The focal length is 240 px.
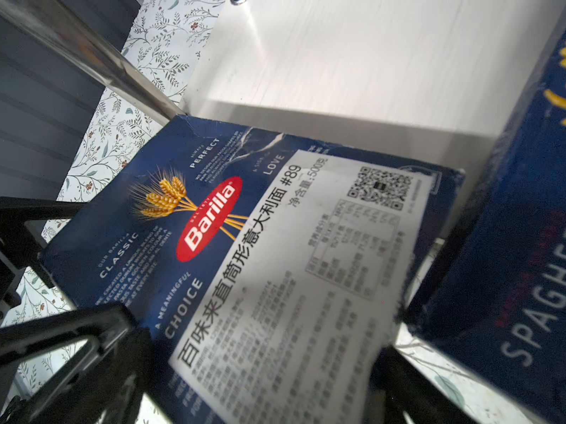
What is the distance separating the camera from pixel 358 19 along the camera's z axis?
20.5 cm

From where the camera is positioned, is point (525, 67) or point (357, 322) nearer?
point (357, 322)

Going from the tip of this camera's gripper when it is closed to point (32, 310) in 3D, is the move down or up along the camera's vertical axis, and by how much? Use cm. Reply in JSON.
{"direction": "down", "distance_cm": 11.3}

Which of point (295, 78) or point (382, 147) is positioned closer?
point (382, 147)

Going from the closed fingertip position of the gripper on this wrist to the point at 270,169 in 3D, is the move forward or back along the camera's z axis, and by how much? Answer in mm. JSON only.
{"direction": "forward", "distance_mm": 31}

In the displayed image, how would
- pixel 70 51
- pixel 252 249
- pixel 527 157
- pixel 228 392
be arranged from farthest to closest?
pixel 70 51 → pixel 527 157 → pixel 252 249 → pixel 228 392

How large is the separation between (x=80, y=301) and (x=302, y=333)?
0.109 m

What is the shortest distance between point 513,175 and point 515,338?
6.6 cm

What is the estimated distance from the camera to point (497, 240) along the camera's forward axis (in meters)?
0.118

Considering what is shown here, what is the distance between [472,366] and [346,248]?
0.248 feet

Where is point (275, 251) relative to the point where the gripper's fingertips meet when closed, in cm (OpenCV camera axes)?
(0.9, -3.3, 0.2)

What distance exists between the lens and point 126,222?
0.130 m

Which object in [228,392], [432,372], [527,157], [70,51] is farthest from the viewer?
[432,372]

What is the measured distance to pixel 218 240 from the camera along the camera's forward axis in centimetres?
10.6

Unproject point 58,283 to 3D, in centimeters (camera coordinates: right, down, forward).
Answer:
(-12.2, 3.7, 11.6)

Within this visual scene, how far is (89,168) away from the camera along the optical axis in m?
0.398

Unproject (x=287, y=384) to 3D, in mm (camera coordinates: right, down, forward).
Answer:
(1, 50, 75)

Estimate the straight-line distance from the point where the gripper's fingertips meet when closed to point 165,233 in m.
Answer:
0.066

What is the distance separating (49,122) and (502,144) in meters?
0.651

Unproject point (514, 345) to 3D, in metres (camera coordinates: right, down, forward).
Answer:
(0.090, 0.049, 0.107)

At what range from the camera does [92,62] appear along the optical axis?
15.6cm

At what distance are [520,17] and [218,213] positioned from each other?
222 mm

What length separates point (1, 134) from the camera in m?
0.360

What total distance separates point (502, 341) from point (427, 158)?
0.101 meters

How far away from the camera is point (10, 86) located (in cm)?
35.4

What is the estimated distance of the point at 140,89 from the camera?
189 mm

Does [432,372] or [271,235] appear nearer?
[271,235]
